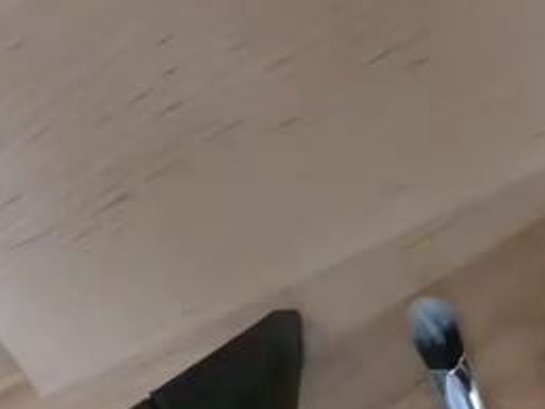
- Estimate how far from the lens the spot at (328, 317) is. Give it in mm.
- 99 millimeters
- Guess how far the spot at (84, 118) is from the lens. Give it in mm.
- 94 millimeters
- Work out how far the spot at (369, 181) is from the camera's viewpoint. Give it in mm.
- 92 millimeters
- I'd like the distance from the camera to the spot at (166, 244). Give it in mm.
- 98 millimeters
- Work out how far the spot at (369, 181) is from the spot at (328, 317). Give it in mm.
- 22 millimeters
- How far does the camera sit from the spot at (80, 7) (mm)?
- 89 millimeters
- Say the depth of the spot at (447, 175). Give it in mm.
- 90 millimeters
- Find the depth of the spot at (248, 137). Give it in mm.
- 92 millimeters
